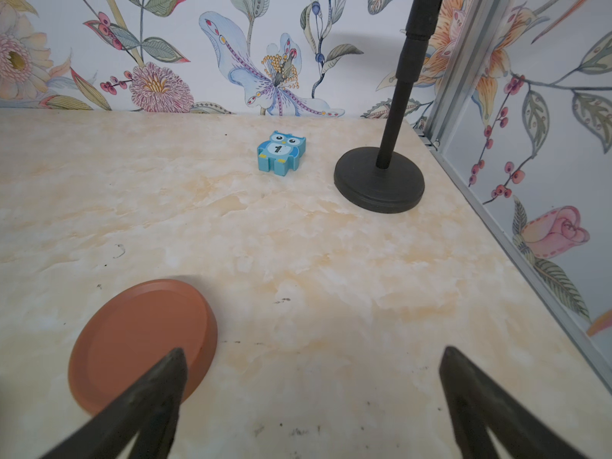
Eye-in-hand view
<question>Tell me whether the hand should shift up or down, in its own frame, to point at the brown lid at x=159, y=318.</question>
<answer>Down.</answer>
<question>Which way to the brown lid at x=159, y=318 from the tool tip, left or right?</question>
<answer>left</answer>
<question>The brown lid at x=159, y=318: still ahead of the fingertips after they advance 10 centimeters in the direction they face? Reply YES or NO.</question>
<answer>NO.</answer>
